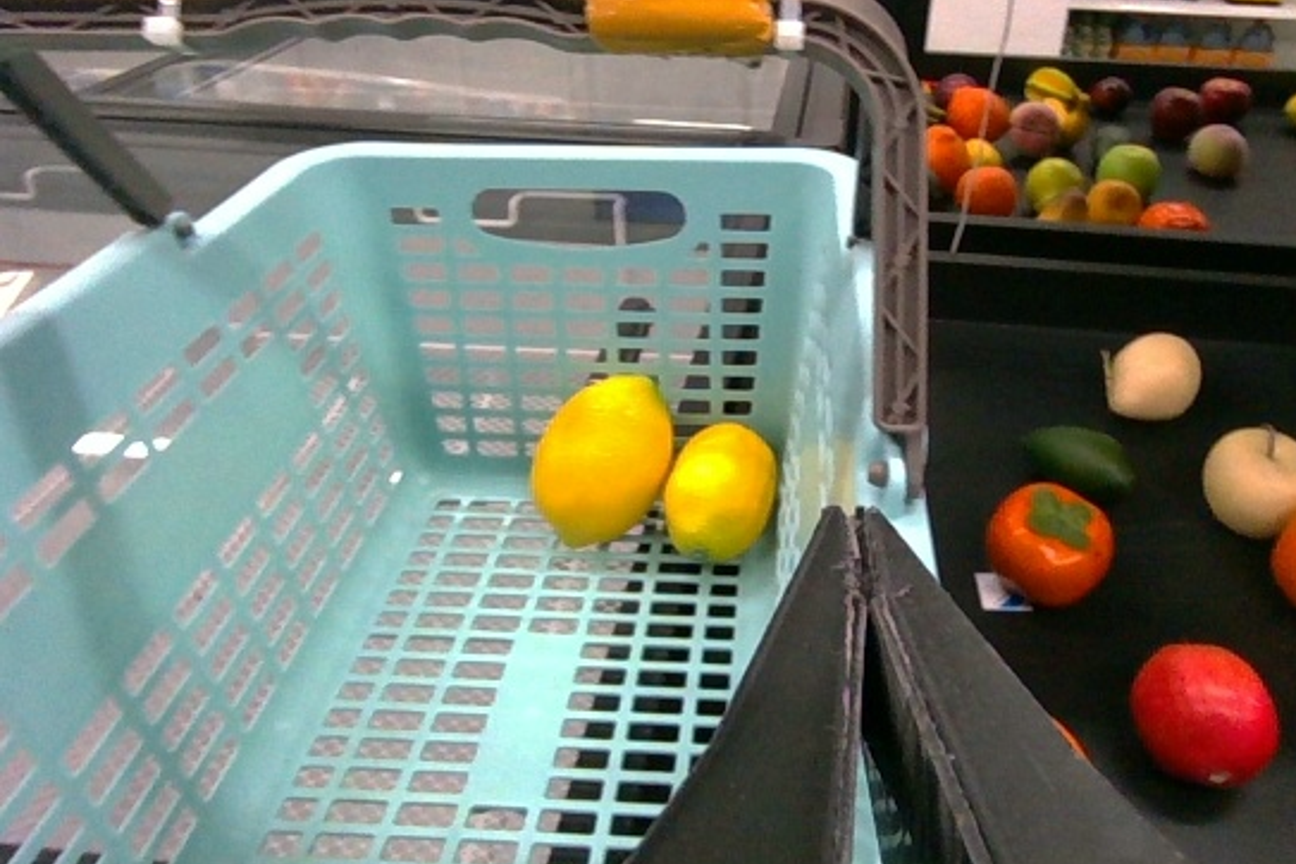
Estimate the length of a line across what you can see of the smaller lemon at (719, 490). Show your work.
Actual span: about 7.1 cm
Edge pixels: (711, 560), (728, 422)
Apparent span = sqrt((728 - 711)^2 + (560 - 422)^2) = 139 px
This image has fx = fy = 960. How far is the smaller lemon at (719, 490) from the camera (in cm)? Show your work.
Depth = focal length * actual span / apparent span = 960 * 7.1 / 139 = 49.0 cm
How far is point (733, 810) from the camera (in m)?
0.061
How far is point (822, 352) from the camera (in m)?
0.392
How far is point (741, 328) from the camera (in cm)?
49.9
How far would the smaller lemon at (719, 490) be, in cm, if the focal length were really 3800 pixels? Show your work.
Depth = focal length * actual span / apparent span = 3800 * 7.1 / 139 = 194.1 cm
